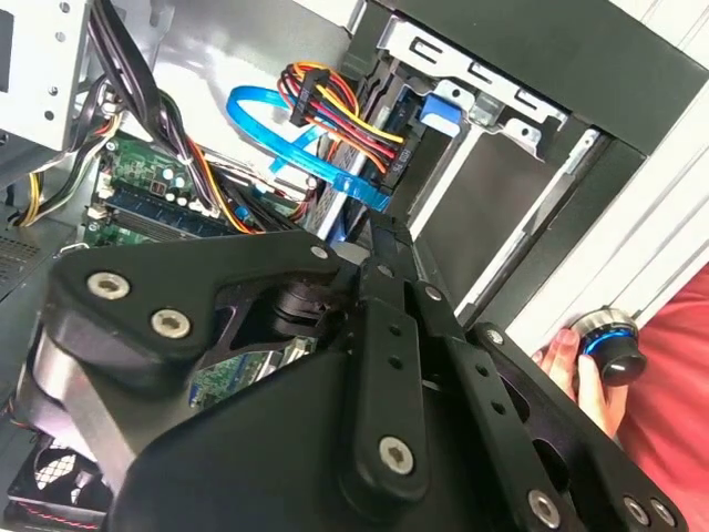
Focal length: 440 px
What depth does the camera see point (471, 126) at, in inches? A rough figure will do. 7 inches.
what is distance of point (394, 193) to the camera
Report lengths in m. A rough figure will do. 0.21 metres.
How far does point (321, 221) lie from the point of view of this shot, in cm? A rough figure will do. 23 centimetres.
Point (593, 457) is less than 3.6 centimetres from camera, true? No.
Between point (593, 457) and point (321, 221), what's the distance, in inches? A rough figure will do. 7 inches.
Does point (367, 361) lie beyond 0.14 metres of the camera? No.
